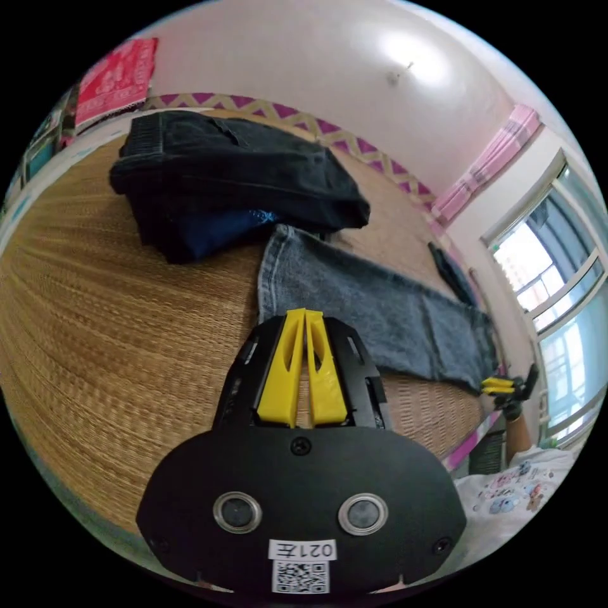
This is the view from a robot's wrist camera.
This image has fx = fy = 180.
Is point column 301, row 189 less than 50 centimeters away from where the picture was taken?
=> Yes.
Compared with point column 450, row 194, is point column 261, row 208 closer to the camera?
=> Yes.
Relative to the camera, is point column 221, row 299 farther off than point column 226, row 194?
=> Yes.
Point column 254, row 211: less than 12 centimeters from camera?
=> No.
How far does point column 261, row 204 lie from the point of view of this shot?
=> 18.5 centimeters.
